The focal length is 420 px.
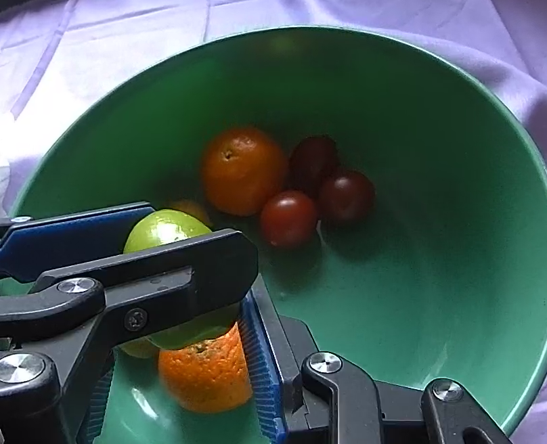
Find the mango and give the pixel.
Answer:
(166, 231)

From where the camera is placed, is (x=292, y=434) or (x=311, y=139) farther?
(x=311, y=139)

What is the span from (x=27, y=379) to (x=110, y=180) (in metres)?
0.157

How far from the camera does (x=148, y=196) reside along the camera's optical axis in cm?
20.4

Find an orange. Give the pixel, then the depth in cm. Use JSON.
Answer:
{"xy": [207, 367], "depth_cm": 14.4}

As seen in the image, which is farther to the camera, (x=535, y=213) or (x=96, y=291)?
(x=535, y=213)

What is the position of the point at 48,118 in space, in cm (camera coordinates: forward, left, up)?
(27.7, 16.9, 7.8)

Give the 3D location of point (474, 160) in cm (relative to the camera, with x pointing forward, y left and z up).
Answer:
(15.3, -8.1, 2.2)

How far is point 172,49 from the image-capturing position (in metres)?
0.306

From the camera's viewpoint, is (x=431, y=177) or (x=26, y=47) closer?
(x=431, y=177)

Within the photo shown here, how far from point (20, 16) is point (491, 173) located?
1.790 feet

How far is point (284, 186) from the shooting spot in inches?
7.95

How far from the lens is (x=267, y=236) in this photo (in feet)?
0.631

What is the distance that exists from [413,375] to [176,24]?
321mm

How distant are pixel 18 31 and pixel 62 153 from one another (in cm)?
36.4

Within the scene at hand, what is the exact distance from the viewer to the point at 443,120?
16.1 cm

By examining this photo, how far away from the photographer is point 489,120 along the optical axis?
0.138 m

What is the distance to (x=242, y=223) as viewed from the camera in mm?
212

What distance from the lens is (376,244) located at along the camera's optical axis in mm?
195
